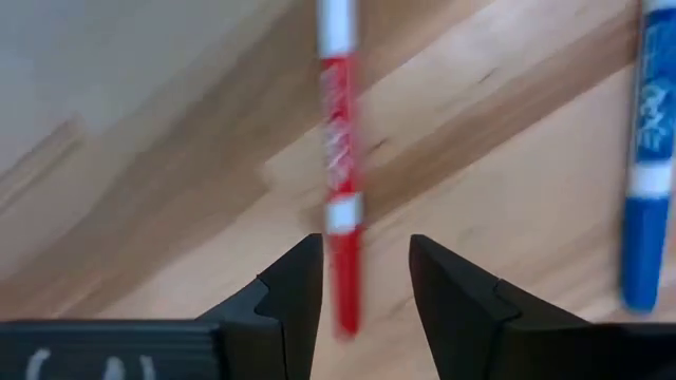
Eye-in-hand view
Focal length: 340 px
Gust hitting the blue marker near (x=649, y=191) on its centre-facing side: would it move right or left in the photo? right
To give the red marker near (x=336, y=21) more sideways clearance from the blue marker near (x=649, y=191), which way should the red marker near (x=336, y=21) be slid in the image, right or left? left
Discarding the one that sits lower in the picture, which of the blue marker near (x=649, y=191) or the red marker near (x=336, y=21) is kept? the red marker
